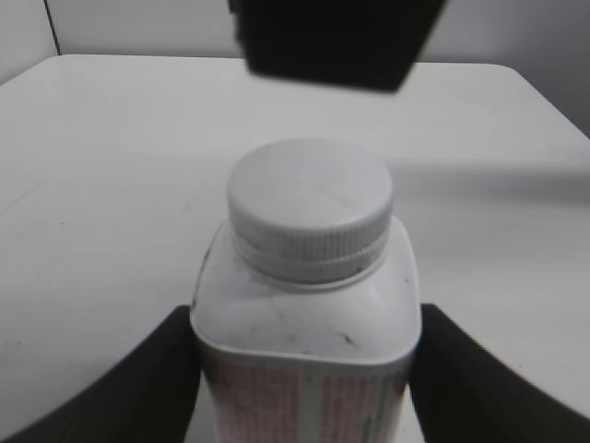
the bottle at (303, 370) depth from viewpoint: 0.099 m
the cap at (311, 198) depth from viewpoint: 0.095 m
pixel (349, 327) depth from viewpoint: 0.097 m
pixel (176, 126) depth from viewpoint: 0.423 m
